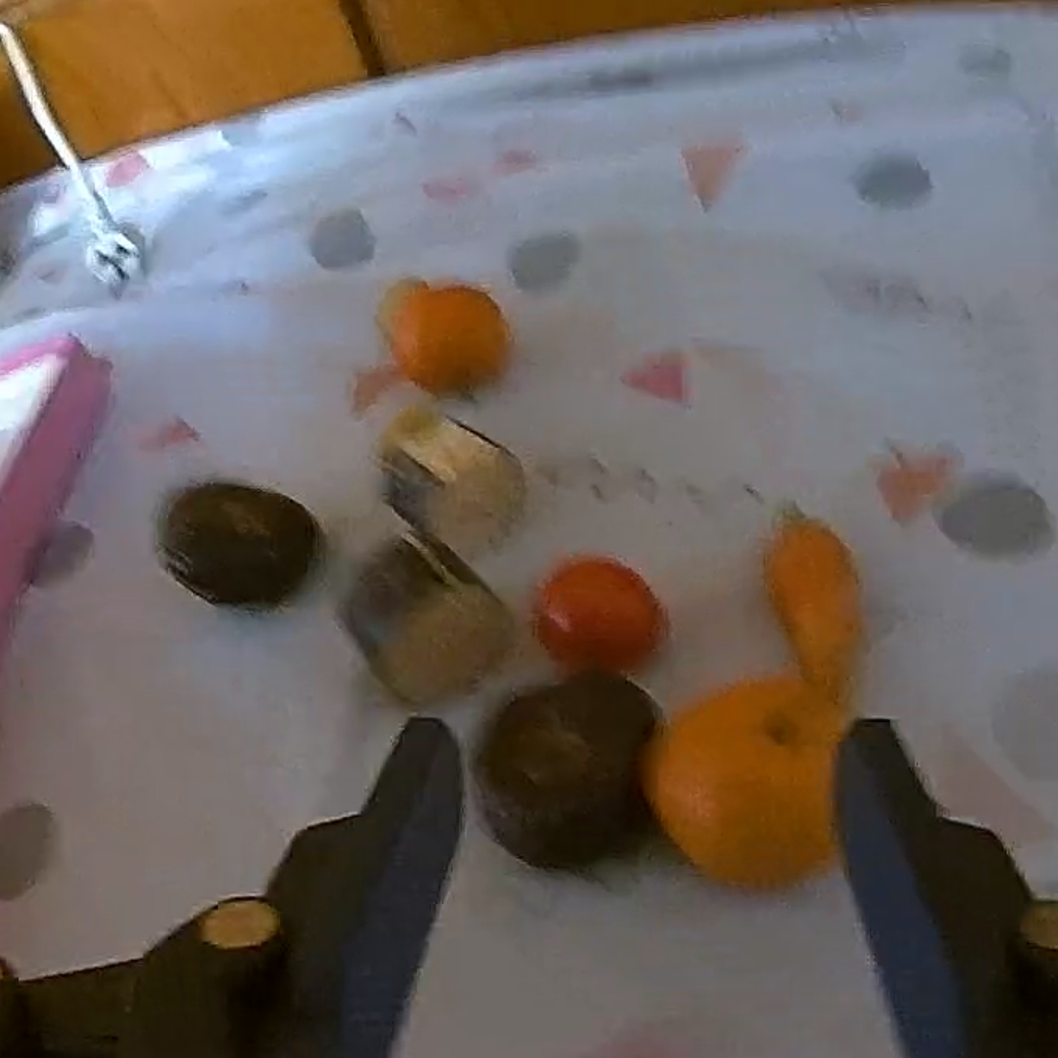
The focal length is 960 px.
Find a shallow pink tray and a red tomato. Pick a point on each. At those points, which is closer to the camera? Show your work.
Shallow pink tray: at (30, 489), depth ≈ 29.7 cm
Red tomato: at (598, 613), depth ≈ 21.6 cm
Comparison: 21.6 < 29.7
Closer: red tomato
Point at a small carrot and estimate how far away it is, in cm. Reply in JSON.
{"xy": [819, 590], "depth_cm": 21.6}
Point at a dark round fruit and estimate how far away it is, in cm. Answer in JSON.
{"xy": [567, 769], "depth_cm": 18.4}
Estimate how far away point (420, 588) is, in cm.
21.3
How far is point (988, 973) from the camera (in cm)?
7.1
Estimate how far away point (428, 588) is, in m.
0.212
